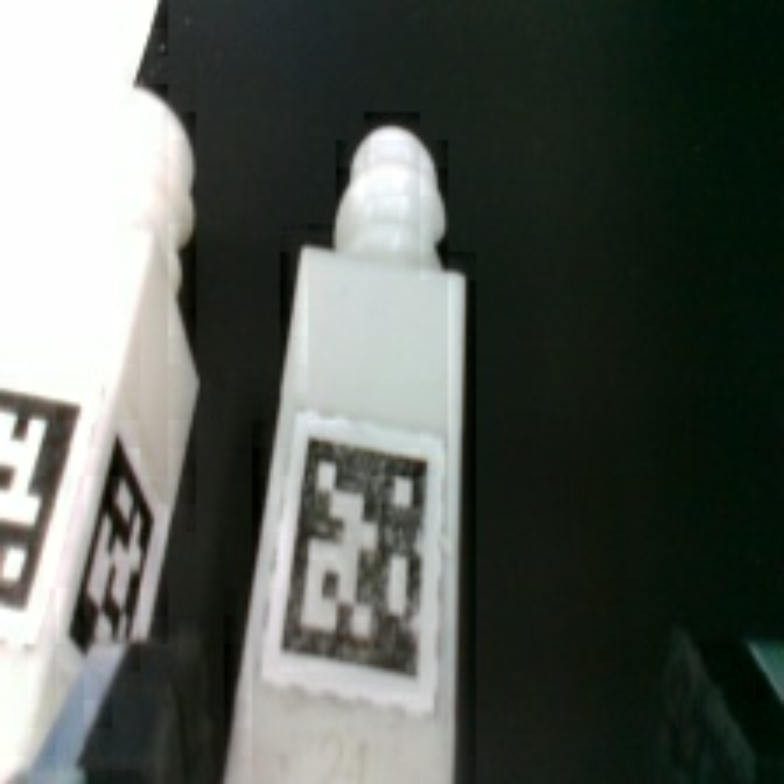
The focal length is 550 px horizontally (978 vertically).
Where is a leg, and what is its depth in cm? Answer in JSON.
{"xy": [379, 421], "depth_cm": 9.0}
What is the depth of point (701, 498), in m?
0.122
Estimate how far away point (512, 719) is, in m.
0.106
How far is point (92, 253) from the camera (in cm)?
9.7
